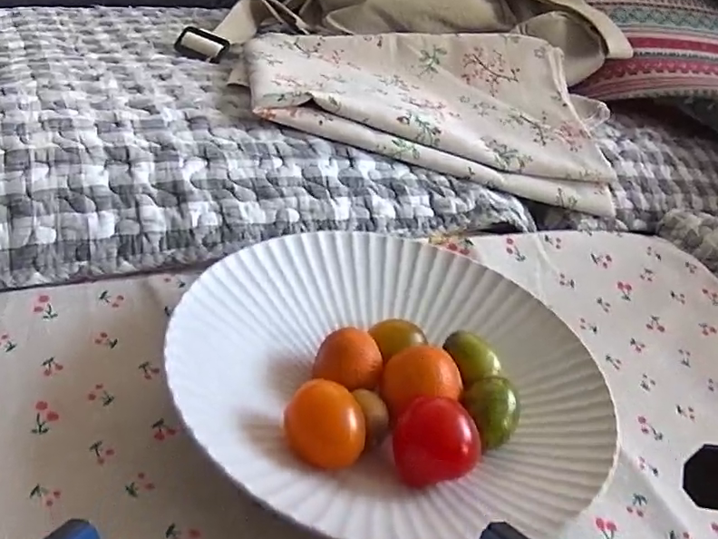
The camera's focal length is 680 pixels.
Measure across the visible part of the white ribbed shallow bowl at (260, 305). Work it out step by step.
Real size ≈ 20.9 cm
Edges: (170, 322), (612, 470)
Size in the image = √((612 − 170)² + (470 − 322)²) = 466 px
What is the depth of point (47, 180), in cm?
37.0
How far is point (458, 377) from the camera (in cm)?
30.8
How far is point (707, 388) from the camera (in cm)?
37.7
